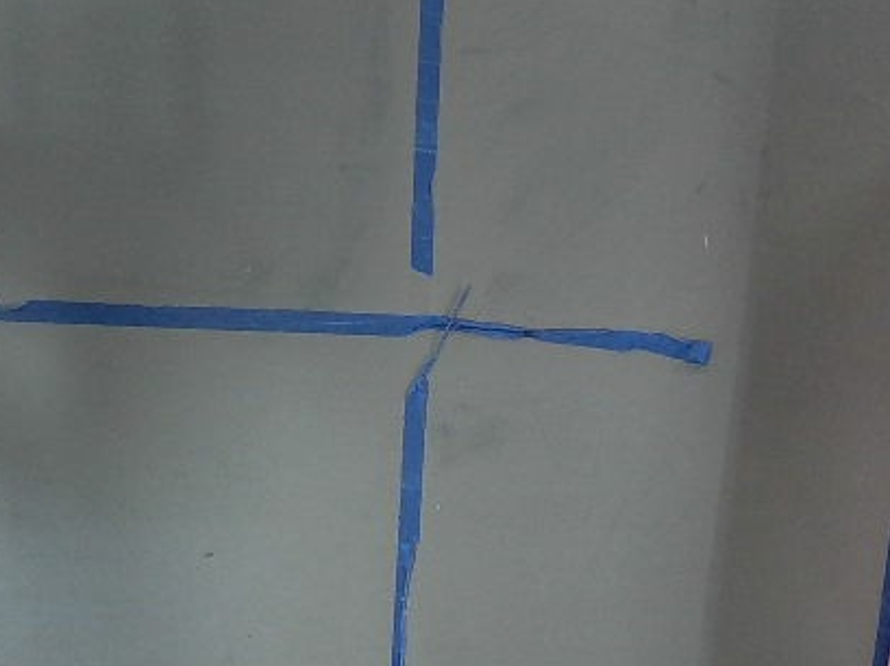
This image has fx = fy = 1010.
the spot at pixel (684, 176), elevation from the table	0.0 cm
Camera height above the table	45.8 cm
